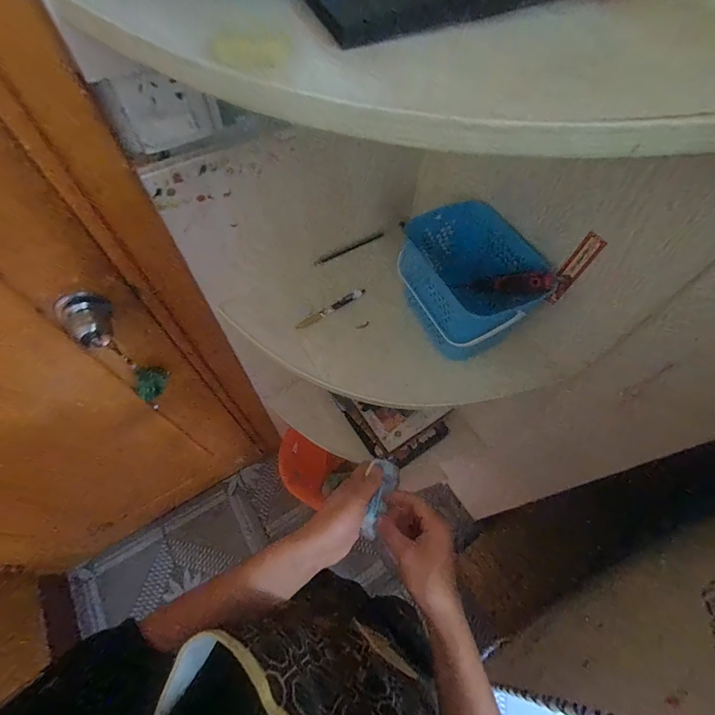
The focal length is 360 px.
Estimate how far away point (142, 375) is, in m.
0.649
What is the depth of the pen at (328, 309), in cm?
63.2
